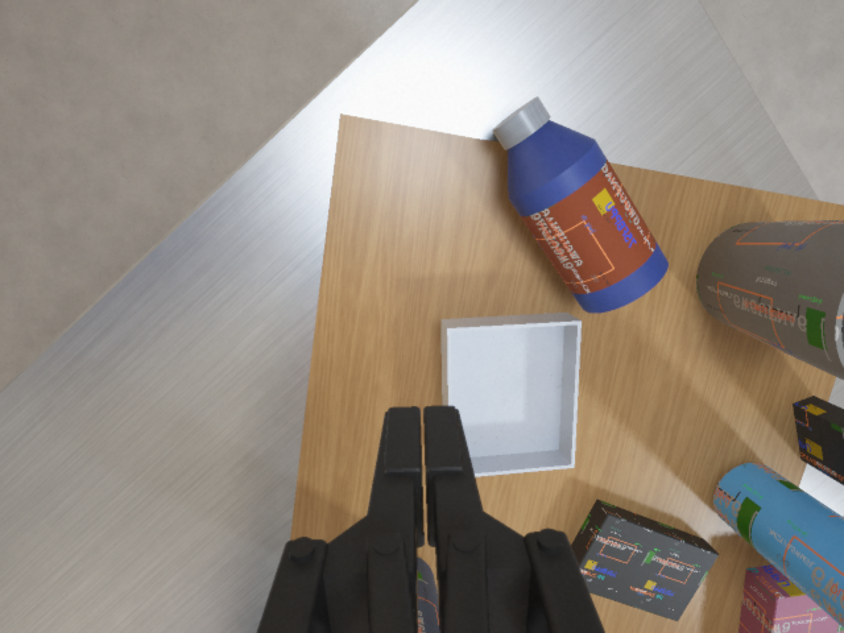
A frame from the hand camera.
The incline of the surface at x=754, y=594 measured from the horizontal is 90°.
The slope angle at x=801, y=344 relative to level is 86°.
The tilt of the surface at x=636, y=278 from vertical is 88°.
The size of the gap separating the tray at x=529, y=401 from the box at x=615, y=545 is 0.050 m.
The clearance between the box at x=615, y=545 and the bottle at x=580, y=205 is 0.153 m.
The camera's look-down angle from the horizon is 75°.
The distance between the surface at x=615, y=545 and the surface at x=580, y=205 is 0.250 m.
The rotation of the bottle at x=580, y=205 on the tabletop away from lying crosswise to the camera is 53°.
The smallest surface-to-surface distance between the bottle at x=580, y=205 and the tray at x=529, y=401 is 0.007 m.
